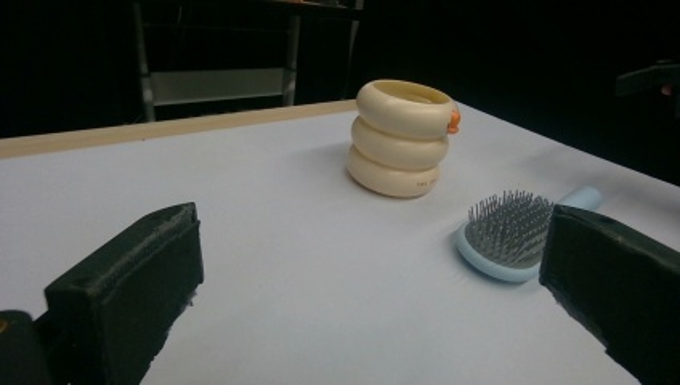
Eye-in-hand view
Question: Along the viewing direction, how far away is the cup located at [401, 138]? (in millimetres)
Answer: 324

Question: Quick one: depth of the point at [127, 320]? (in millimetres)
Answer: 58

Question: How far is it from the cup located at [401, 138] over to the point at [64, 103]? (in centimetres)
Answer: 139.1

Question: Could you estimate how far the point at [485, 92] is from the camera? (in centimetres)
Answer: 117.3

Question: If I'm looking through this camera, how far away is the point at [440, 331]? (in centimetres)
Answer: 22.8

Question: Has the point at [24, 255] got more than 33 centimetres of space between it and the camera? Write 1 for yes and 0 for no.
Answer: 0

